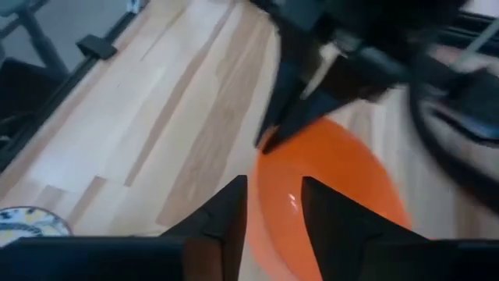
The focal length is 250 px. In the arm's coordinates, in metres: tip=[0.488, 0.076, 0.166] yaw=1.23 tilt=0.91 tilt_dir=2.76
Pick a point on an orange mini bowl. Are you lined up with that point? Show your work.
Orange mini bowl: pixel (323, 154)
Where the gripper would land if lowered straight down: (255, 248)
Gap right in the image ≈ 0.047 m
Gap up in the image ≈ 0.056 m
Image right, in the arm's axes = (cos(yaw), sin(yaw)) = (cos(1.23), sin(1.23)) = (0.334, 0.942)
Image up, in the arm's axes = (-sin(yaw), cos(yaw)) = (-0.942, 0.334)
Move = gap right · image right + gap up · image up = 0.047 · (0.334, 0.942) + 0.056 · (-0.942, 0.334) = (-0.037, 0.063) m
New position = tip + move = (0.488, 0.076) + (-0.037, 0.063) = (0.451, 0.139) m
Distance to move = √((-0.037)² + 0.063²) = 0.073 m
Lined up (within 0.02 m)? 0.073 ≥ 0.02, so no
